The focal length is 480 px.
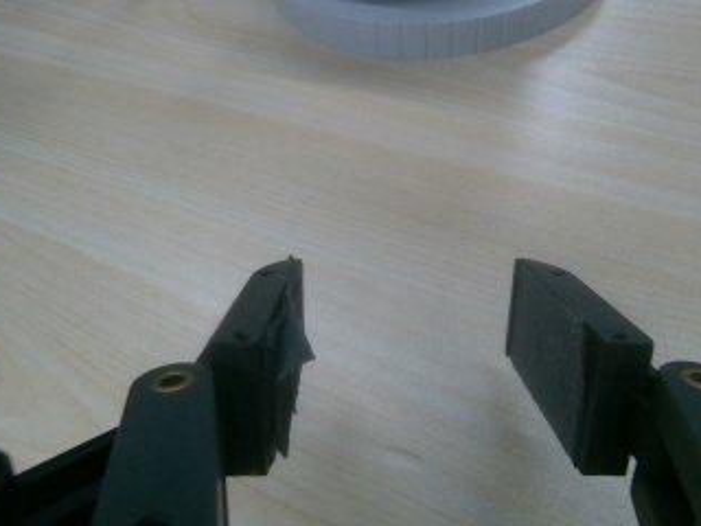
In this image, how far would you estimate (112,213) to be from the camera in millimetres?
173

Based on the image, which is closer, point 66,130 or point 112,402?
point 112,402

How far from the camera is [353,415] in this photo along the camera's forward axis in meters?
0.123

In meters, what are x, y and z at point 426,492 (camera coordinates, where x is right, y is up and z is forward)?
(0.018, -0.054, 0.111)

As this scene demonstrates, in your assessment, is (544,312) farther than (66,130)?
No

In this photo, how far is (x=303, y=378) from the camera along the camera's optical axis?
0.425 ft

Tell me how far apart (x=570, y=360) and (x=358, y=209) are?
9.6cm

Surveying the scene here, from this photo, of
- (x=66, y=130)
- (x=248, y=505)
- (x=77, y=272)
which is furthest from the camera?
(x=66, y=130)

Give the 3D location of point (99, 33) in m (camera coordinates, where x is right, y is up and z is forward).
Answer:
(-0.126, 0.115, 0.241)

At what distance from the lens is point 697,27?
0.182 meters

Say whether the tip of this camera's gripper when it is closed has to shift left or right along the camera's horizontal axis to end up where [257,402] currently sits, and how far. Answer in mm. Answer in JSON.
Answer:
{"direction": "left", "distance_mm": 25}

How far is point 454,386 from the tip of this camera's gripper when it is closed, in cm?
3.2

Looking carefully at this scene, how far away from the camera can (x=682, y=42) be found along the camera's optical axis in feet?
0.583

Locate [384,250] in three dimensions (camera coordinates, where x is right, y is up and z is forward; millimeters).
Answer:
(11, 4, 147)

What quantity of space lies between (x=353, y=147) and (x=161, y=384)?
0.410 ft

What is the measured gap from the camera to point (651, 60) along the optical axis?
0.175 m

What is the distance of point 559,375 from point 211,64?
199 millimetres

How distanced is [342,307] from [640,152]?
110 mm

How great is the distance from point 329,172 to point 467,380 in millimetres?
86

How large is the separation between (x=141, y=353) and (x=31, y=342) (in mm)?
38

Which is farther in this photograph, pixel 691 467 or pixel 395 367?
pixel 395 367

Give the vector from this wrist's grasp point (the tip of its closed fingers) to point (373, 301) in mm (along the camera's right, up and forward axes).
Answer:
(-5, -5, 27)

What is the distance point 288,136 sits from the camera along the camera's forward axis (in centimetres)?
18.1

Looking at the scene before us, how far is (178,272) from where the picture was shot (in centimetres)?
15.4

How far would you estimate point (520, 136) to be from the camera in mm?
164

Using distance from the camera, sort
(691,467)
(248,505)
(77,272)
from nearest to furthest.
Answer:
(691,467), (248,505), (77,272)

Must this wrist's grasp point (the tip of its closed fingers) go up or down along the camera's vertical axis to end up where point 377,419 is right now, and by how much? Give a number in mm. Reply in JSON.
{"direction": "down", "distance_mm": 34}
